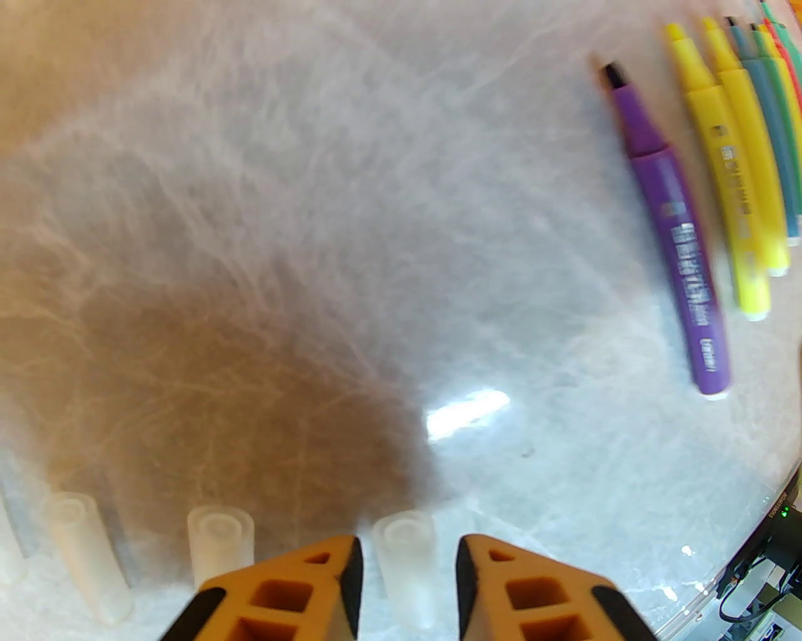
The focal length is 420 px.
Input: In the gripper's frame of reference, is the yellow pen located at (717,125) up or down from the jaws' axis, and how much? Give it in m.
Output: up: 0.104
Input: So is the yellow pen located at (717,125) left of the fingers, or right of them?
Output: right
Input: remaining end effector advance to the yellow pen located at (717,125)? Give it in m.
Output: 0.053
